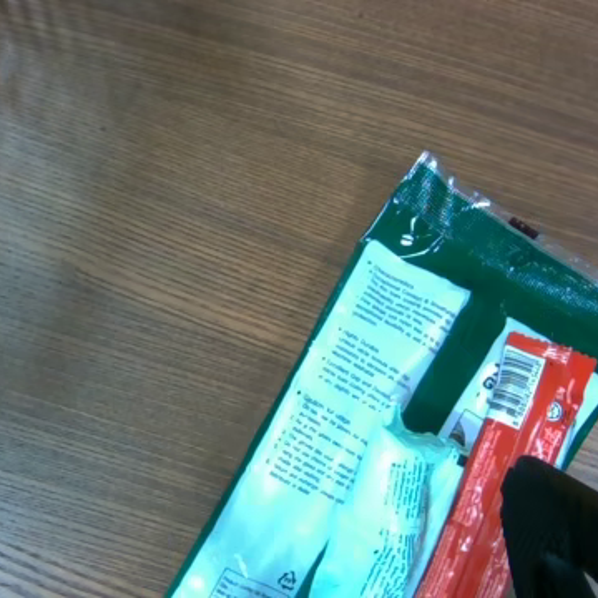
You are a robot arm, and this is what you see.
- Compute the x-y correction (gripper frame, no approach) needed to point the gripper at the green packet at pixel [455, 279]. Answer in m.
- right by 0.105 m, down by 0.026 m
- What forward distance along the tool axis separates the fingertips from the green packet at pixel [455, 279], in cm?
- 15.4 cm
